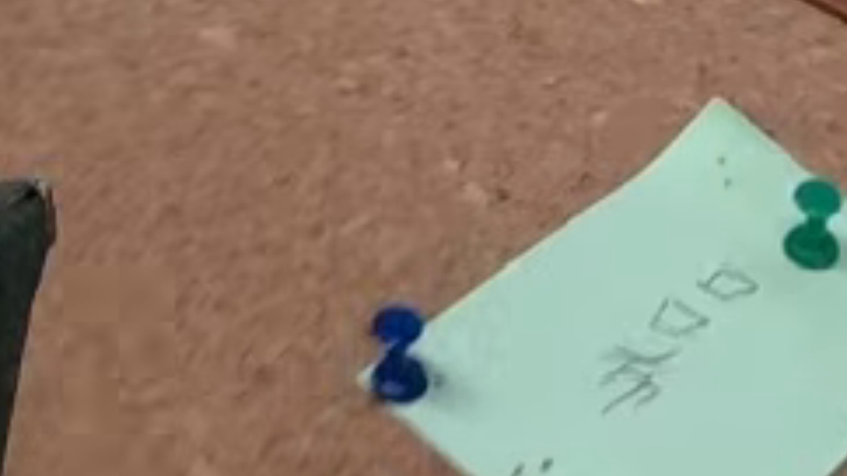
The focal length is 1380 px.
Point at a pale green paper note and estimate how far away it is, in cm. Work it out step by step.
Location: (694, 355)
Edges: (572, 226), (824, 473)
Span in the image = √((824 − 572)² + (473 − 226)²) = 353 px
True span ≈ 4.9 cm
Distance from the camera = focal length × true span ÷ span in the image = 1380 × 4.9 ÷ 353 = 19.2 cm
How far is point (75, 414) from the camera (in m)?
0.174
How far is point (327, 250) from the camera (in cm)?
19.7
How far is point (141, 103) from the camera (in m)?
0.218
